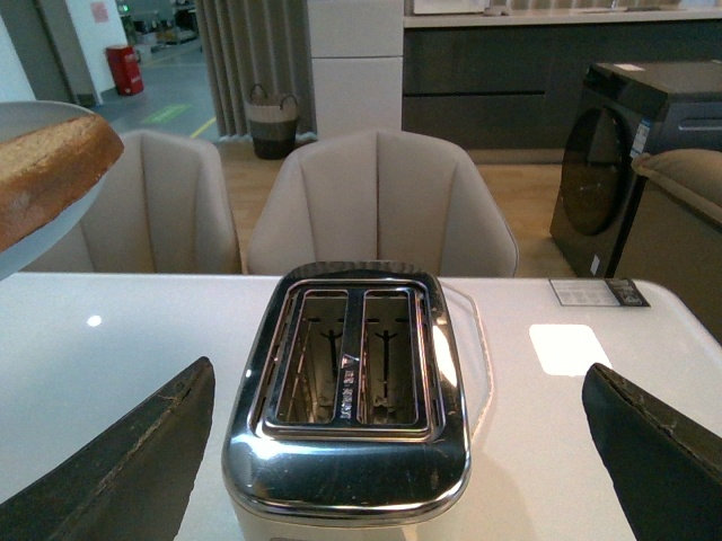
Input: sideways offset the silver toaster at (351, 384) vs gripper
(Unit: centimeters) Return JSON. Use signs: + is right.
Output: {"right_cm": -1.5}
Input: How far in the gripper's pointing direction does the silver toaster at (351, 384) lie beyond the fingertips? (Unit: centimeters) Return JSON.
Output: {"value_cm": 15.4}
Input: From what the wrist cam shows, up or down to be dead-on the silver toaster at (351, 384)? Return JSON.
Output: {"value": "down"}
